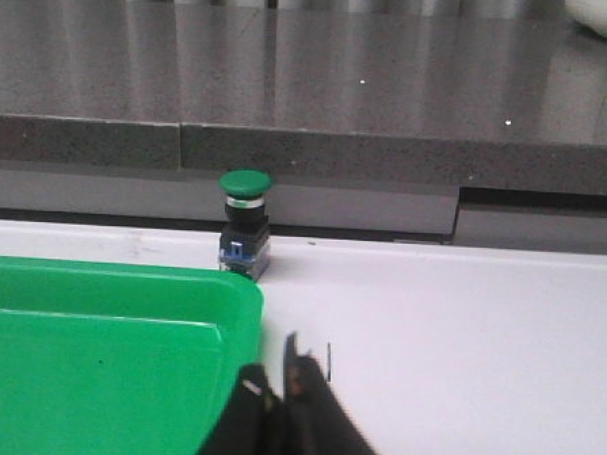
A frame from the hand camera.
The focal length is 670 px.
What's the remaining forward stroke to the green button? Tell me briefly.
Approximately 35.2 centimeters.
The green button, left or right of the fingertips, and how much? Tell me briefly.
2.5 centimeters left to line up with the green button.
